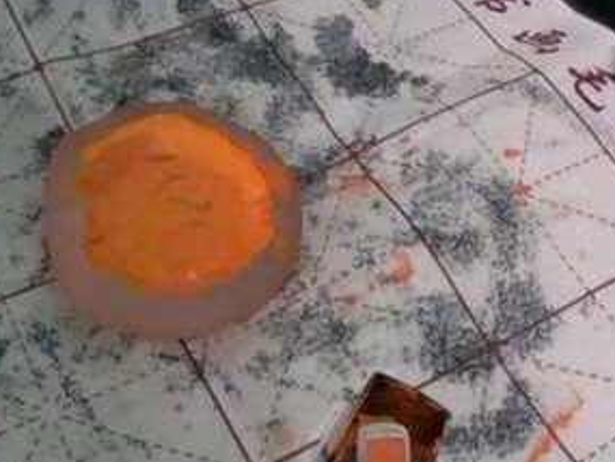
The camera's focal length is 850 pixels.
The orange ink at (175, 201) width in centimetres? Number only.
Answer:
7.8
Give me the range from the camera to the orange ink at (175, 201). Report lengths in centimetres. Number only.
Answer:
31.7
